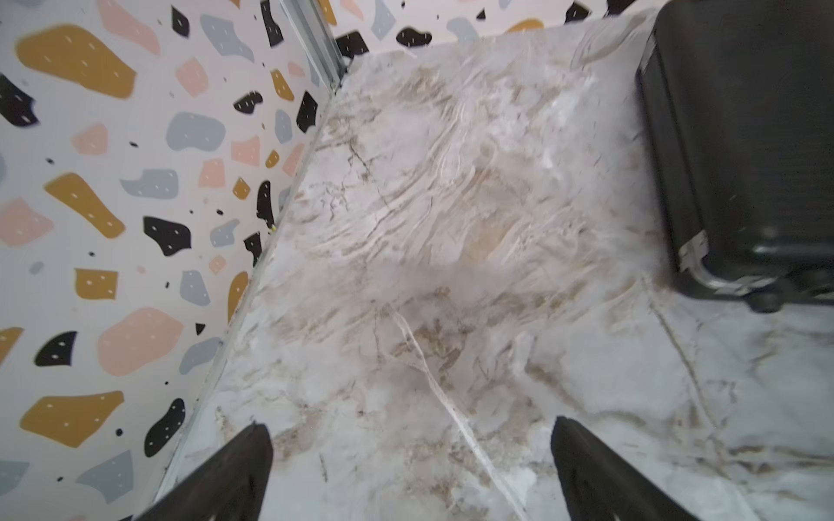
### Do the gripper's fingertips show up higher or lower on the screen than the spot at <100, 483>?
higher

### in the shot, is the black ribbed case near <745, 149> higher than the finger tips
yes

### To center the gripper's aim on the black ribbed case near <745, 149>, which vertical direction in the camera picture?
up

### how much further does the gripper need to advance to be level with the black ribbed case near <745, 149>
10.3 cm

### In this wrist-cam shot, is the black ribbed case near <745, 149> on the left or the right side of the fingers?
right

